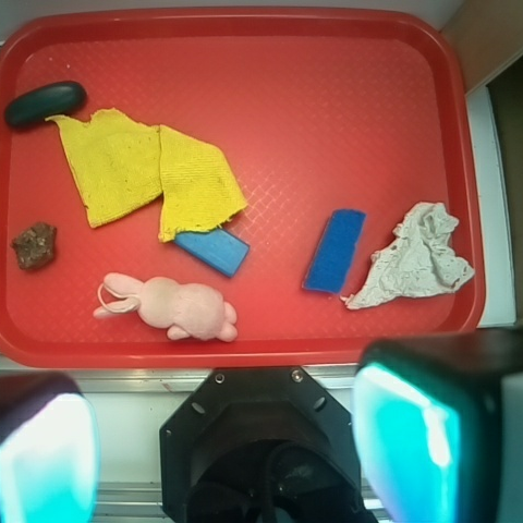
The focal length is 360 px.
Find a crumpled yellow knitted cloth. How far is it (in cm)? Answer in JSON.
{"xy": [142, 174], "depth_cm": 26.9}
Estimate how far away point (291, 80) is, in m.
0.298
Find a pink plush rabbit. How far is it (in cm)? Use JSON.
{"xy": [174, 306], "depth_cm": 24.7}
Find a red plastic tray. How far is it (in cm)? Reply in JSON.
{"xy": [222, 45], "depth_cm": 30.0}
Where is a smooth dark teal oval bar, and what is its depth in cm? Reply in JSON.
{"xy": [45, 104], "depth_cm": 27.6}
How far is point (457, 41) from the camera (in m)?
0.294
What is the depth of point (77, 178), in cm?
27.9
